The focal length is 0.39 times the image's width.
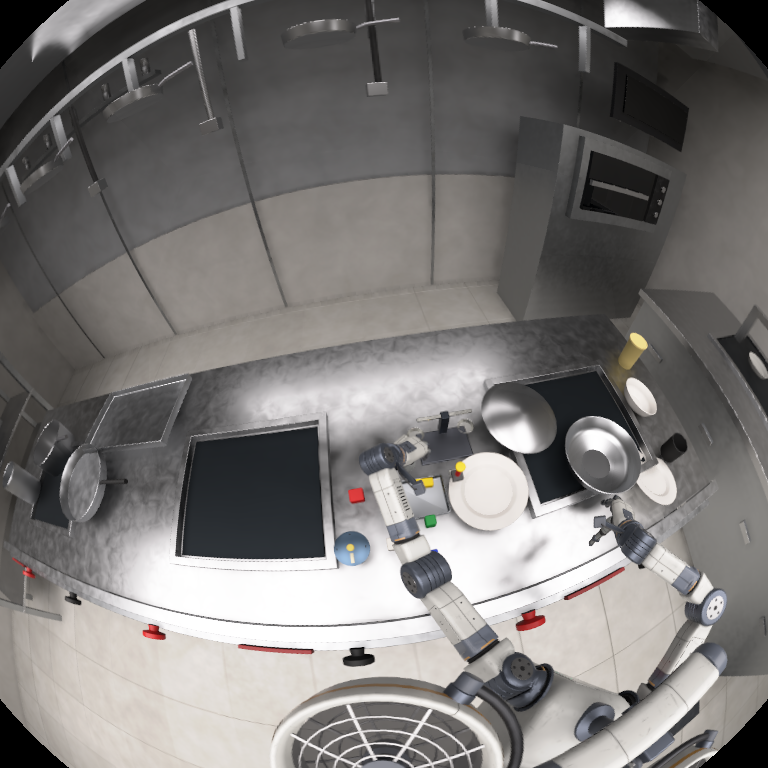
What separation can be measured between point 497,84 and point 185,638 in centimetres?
487.1

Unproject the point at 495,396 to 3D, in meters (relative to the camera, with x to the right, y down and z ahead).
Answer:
(0.399, 0.045, 1.022)

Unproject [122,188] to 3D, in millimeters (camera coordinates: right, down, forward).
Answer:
(-2493, -1864, 1623)

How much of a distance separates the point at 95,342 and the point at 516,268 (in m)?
5.329

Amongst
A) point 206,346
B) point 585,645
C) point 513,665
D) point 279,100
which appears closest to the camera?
point 513,665

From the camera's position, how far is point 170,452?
1034 mm

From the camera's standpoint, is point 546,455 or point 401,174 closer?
point 546,455

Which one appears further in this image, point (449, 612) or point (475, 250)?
point (475, 250)

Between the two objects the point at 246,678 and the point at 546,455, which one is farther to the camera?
the point at 246,678

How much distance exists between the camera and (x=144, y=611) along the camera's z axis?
0.582 meters

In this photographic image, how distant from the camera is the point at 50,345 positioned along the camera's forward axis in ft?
8.137

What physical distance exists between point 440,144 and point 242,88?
1.765 meters

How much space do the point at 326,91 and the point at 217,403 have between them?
243.9cm

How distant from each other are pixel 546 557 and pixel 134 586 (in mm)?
1464

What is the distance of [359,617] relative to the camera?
66.6 cm

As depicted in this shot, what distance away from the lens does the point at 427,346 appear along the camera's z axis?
4.236 ft

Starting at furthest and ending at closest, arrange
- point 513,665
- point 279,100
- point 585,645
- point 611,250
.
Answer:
point 611,250 → point 279,100 → point 585,645 → point 513,665

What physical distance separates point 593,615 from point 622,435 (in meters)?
1.328

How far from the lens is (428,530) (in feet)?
2.692

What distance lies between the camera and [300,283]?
292.3 centimetres

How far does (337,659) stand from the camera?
116.8 centimetres

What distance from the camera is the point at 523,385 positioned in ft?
3.535

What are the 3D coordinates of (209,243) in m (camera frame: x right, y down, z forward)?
(-1.694, -1.364, 2.344)
